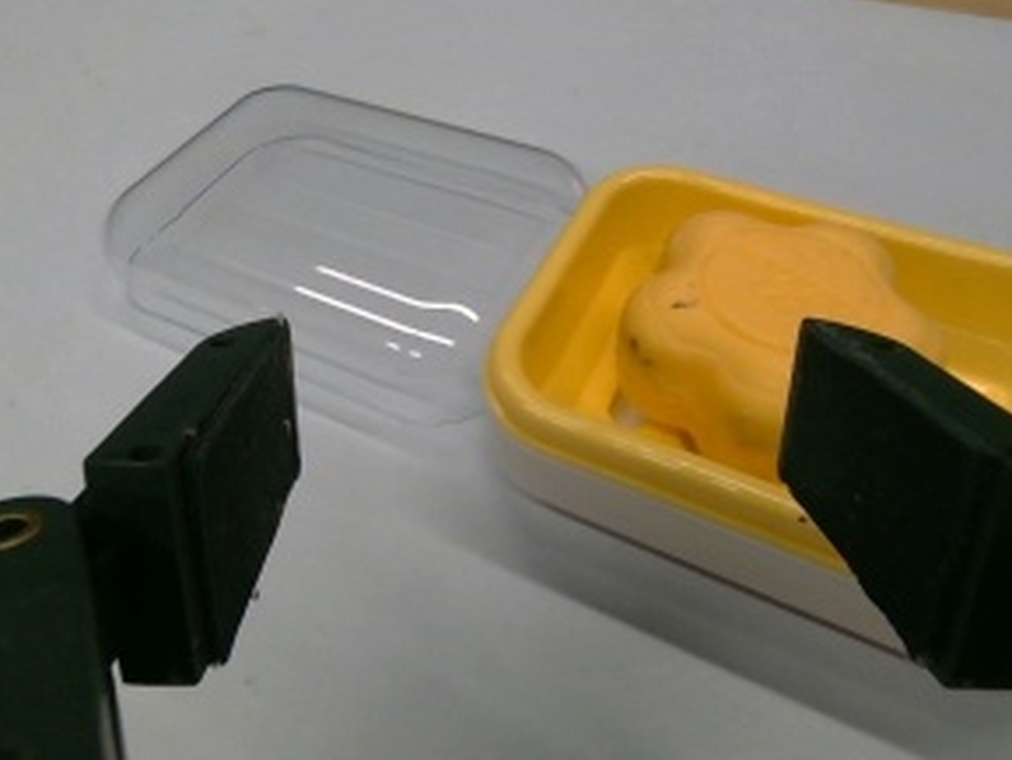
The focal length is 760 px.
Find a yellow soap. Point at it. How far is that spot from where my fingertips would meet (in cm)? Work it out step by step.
Where the fingertips would meet: pixel (535, 383), depth ≈ 11.2 cm
Yellow soap: pixel (751, 274), depth ≈ 16.0 cm
Ahead = object depth − fingertip depth = 16.0 − 11.2 = 4.8 cm
Right of the fingertips ≈ 4.9 cm
Down from the fingertips ≈ -2.0 cm
Total distance = √(ahead² + right² + down²) = √(4.8² + 4.9² + (-2.0)²) = 7.1 cm
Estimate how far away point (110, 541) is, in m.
0.07
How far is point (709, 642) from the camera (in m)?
0.16
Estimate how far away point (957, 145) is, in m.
0.26
